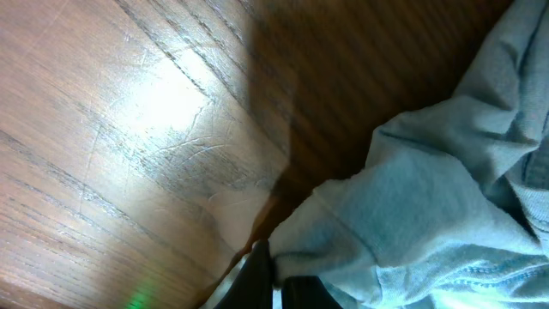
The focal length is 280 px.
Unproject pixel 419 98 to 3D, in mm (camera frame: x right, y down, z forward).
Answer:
(55, -22, 107)

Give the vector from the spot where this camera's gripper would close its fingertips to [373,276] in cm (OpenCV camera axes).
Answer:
(3.6, 1.0, 0.5)

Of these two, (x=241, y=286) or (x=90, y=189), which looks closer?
(x=241, y=286)

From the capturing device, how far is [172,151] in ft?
0.379

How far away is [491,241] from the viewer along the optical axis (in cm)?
10.4

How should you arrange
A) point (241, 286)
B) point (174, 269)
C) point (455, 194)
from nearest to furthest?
1. point (241, 286)
2. point (455, 194)
3. point (174, 269)

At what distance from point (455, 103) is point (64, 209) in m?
0.172

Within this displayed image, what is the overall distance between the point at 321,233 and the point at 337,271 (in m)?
0.013

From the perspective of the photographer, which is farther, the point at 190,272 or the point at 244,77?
the point at 190,272

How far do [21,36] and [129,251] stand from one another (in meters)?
0.105

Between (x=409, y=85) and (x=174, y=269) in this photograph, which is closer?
(x=409, y=85)

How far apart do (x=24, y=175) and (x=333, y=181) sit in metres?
0.131

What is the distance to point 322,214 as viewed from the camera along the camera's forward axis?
95mm

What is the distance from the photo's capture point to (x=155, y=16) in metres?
0.090

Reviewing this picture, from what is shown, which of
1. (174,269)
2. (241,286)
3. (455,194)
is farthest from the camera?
(174,269)

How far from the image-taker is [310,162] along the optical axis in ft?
0.395

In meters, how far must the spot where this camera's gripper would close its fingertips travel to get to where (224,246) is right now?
0.059

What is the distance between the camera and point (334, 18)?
0.091 metres

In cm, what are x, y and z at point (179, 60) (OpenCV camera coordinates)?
(-3.4, -3.3, 9.7)

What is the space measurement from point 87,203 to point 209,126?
0.073 meters

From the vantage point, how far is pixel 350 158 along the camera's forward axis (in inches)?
4.73

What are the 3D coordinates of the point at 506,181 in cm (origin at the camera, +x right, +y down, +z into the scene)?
(8.9, 1.0, 10.6)

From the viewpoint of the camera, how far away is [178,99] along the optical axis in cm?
10.4

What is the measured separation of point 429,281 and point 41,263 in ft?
0.644

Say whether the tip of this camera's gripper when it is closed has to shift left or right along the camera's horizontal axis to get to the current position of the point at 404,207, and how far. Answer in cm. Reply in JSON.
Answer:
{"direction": "right", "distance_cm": 4.4}

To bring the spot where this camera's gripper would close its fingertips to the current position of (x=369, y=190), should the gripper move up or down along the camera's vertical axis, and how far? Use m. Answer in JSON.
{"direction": "up", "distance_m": 0.022}

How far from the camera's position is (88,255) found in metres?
0.146
